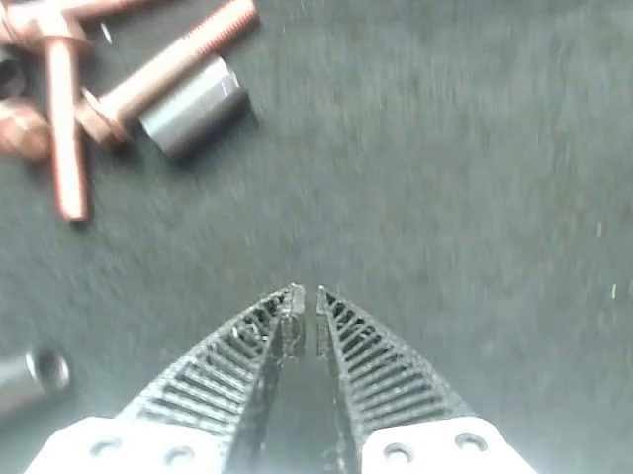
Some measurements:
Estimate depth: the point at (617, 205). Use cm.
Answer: 15.0 centimeters
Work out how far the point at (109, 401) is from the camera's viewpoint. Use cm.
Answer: 15.5 centimeters
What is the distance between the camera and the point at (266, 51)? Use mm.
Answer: 178 millimeters
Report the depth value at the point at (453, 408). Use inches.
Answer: 3.4 inches
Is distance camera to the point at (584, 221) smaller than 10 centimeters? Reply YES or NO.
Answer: NO
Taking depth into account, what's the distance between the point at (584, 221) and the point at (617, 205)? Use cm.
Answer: 1.2 centimeters
